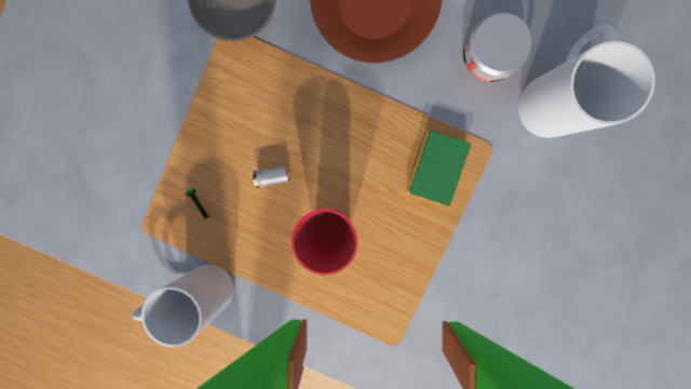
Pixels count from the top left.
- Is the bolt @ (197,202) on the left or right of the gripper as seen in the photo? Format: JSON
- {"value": "left"}
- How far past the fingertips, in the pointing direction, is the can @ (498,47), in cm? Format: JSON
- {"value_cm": 27.6}
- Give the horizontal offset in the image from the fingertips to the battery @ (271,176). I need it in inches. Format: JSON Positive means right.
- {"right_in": -5.0}
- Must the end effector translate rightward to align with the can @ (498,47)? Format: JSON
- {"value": true}
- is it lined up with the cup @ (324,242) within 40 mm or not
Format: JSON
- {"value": false}
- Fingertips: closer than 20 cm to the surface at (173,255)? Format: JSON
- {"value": false}
